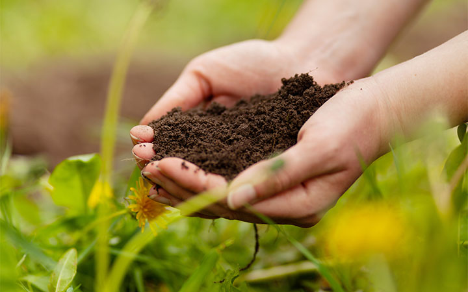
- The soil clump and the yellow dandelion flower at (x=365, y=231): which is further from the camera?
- My answer is the soil clump.
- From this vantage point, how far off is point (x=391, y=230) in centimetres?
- 29.4 cm or so.
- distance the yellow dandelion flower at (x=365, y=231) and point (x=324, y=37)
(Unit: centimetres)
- They're about 20.9 cm apart.
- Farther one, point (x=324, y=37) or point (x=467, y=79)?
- The more distant is point (x=324, y=37).
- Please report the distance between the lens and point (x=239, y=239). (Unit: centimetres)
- About 44.4 cm.
